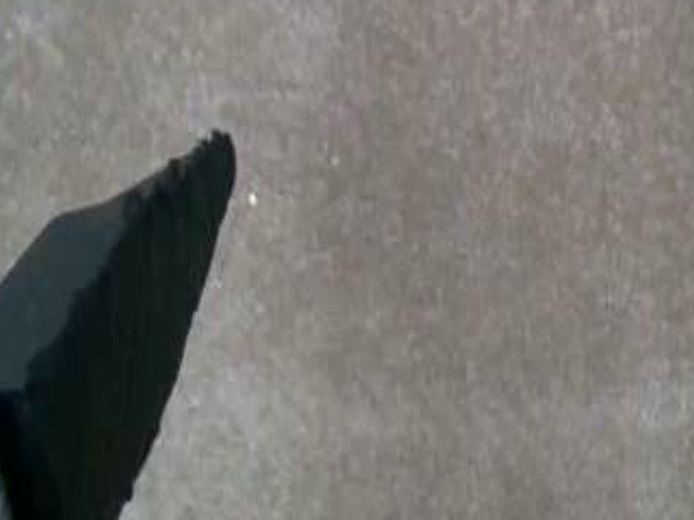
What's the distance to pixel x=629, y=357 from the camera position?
37 cm
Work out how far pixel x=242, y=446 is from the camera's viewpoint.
40 cm
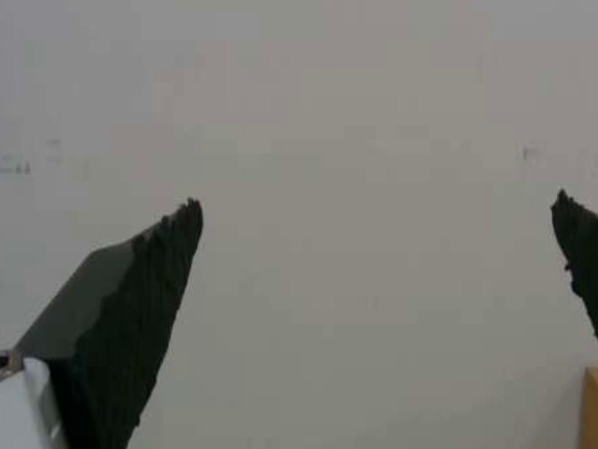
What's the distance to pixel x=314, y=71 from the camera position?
69 cm
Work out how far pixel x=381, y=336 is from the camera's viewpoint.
70 cm
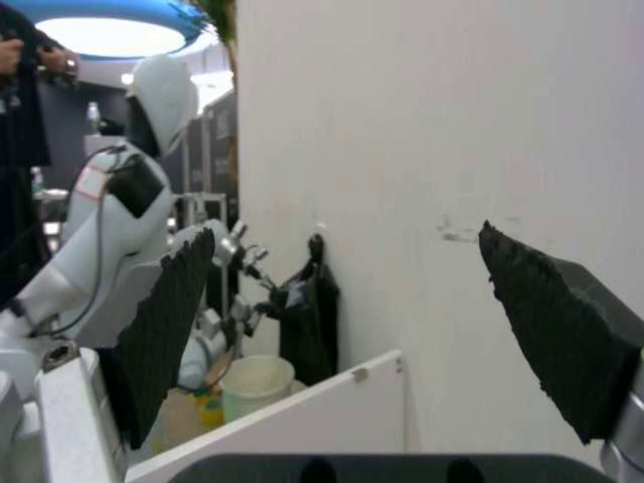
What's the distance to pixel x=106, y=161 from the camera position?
79 cm
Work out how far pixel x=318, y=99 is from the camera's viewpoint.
118 cm
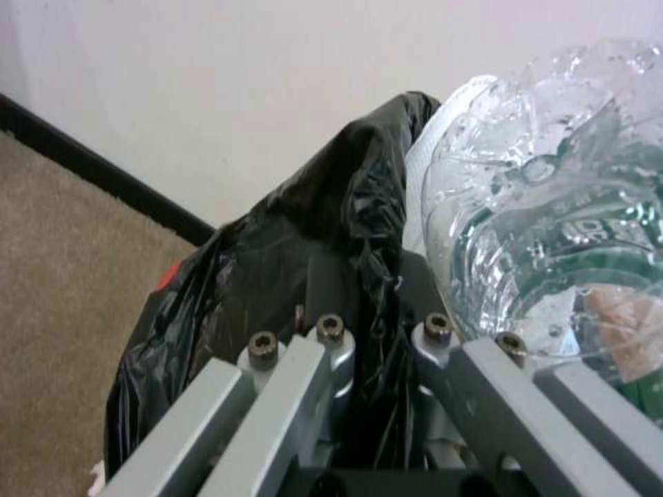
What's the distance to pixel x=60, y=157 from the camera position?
58 cm
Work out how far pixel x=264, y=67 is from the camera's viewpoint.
53 cm
